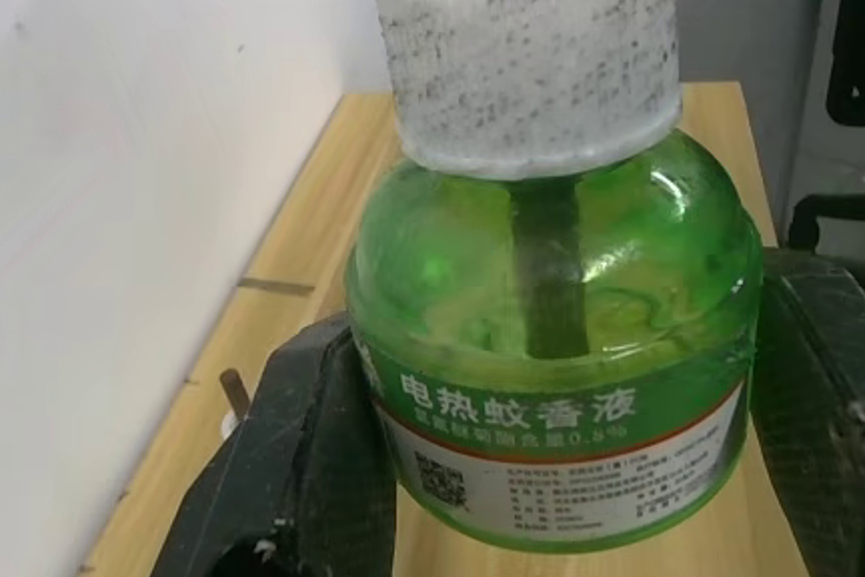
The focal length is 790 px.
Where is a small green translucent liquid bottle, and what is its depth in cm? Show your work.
Pixel: (577, 403)
Edges: (367, 371), (753, 326)
Size in pixels = √((753 - 367)² + (371 - 326)²) = 389 px
True size ≈ 3.7 cm
Distance = focal length × true size / size in pixels = 790 × 3.7 / 389 = 7.5 cm
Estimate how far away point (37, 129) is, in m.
0.274
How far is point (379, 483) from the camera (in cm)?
8.1
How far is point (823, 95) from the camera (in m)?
0.931
